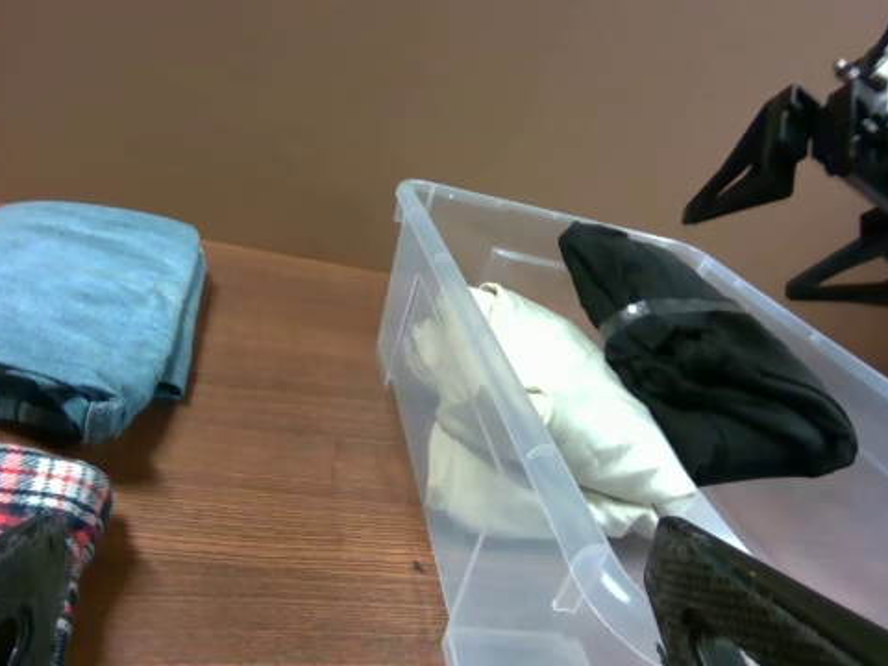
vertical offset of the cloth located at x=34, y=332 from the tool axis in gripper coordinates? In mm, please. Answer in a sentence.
In gripper coordinates, the vertical correction needed to align with the cloth located at x=34, y=332 is 70mm down.
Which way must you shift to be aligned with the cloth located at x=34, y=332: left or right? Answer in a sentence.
To grasp the cloth located at x=34, y=332, the jaws have to slide left.
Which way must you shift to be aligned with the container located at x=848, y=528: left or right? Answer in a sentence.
To grasp the container located at x=848, y=528, the jaws have to slide right.
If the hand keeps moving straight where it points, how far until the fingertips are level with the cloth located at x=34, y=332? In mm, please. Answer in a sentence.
In the gripper's forward direction, the gap from the tips to the cloth located at x=34, y=332 measures 222mm.
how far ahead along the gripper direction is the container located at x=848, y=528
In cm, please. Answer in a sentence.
The approach depth from the fingertips to the container located at x=848, y=528 is about 19.5cm.
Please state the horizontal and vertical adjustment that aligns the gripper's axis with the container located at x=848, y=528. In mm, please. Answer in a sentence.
The sideways and vertical offset from the gripper's axis to the container located at x=848, y=528 is 288mm to the right and 186mm down.
